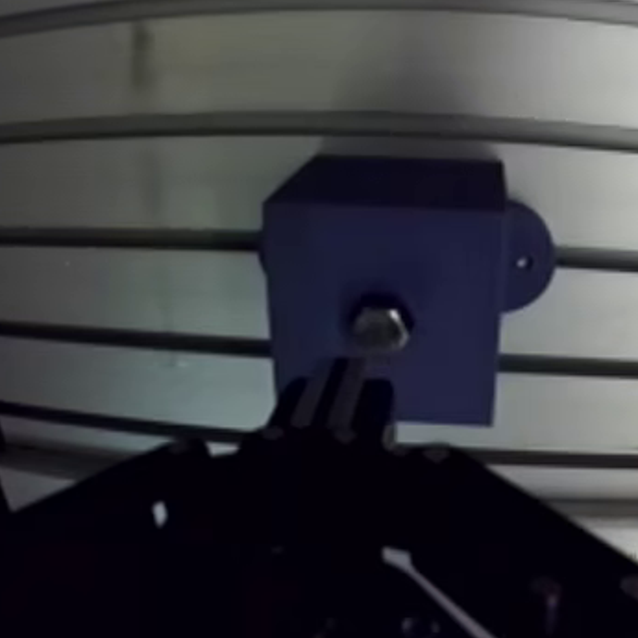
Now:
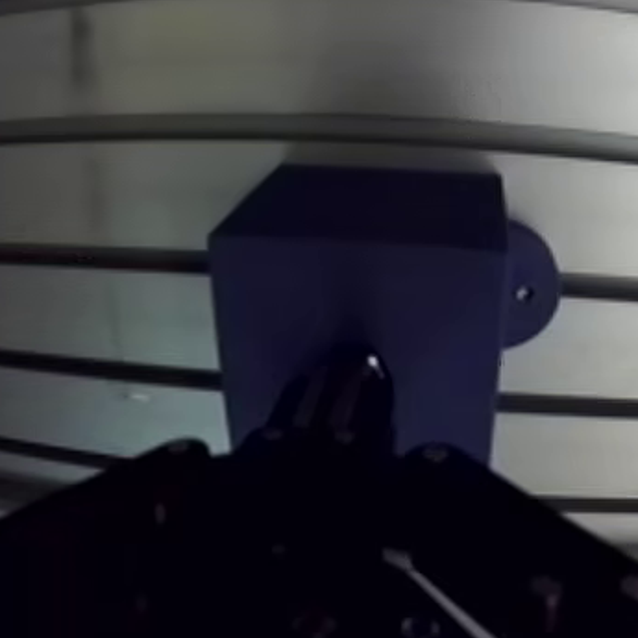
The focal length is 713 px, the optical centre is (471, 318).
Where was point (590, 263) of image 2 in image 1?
[582, 237]
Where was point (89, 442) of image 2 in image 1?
[138, 410]
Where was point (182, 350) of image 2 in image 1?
[229, 321]
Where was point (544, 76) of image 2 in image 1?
[540, 78]
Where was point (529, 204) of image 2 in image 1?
[527, 186]
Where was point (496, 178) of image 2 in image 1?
[498, 164]
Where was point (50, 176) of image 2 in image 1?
[111, 167]
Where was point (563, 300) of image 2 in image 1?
[558, 269]
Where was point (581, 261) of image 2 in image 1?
[574, 236]
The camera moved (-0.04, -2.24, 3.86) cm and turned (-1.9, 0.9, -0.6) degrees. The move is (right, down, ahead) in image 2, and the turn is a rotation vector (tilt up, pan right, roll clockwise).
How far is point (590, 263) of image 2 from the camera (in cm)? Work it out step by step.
Same point in image 1: (582, 237)
Lens distortion: small
Corrected for the turn = (582, 237) rotated by (1.9, -0.9, 0.6) degrees = (572, 214)
Disparity in y = 214 - 263 = -49 px
Pixels from centre = 214 - 318 = -104 px
Depth = (focal length × move down - pixels from centre × move ahead) / disparity = (713 × (-2.24) - (-104) × 3.86) / (-49) = (-1597.12 - (-401.44)) / (-49) = -1195.68 / (-49) = 24.4 cm
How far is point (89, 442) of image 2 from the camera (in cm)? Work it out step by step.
Same point in image 1: (138, 410)
Lens distortion: too large to triangulate
Estimated depth ≈ 28.2 cm
